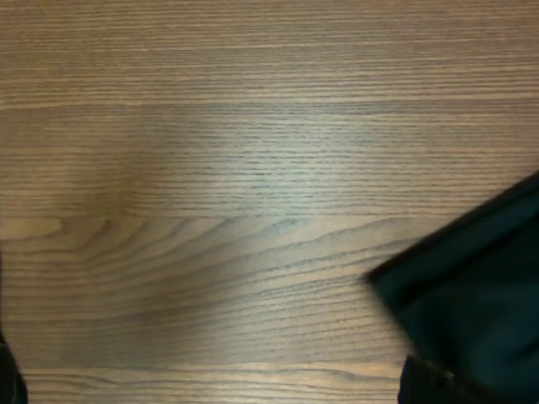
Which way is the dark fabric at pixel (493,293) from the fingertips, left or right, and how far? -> Close to 22.8 centimetres right.
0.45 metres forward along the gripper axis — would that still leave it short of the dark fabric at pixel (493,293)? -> No
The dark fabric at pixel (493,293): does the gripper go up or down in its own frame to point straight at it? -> The gripper should go down.
